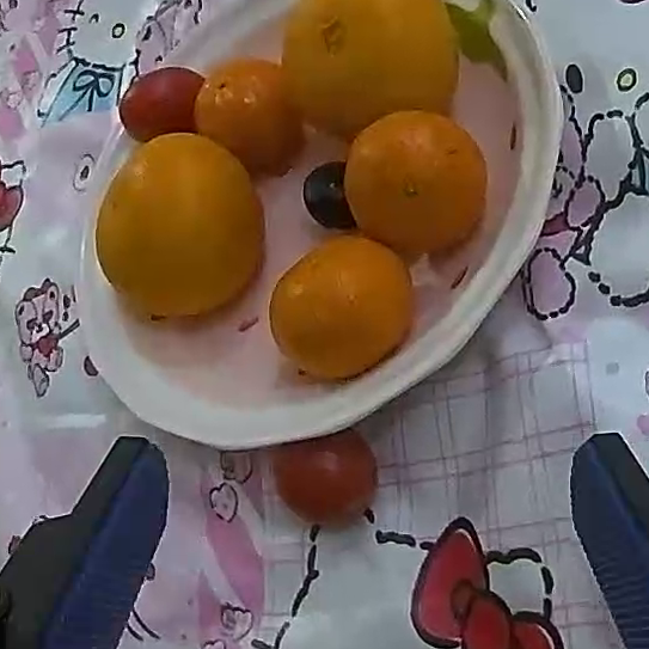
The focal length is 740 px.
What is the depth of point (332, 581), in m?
0.210
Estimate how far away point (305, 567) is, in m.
0.217
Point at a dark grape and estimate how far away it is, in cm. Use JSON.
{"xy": [328, 191], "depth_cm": 25.0}
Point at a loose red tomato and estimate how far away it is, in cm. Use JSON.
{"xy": [324, 476], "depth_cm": 20.5}
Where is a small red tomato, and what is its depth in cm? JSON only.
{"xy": [160, 102], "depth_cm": 28.4}
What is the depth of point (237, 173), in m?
0.253
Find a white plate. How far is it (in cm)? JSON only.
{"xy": [208, 398], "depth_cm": 24.0}
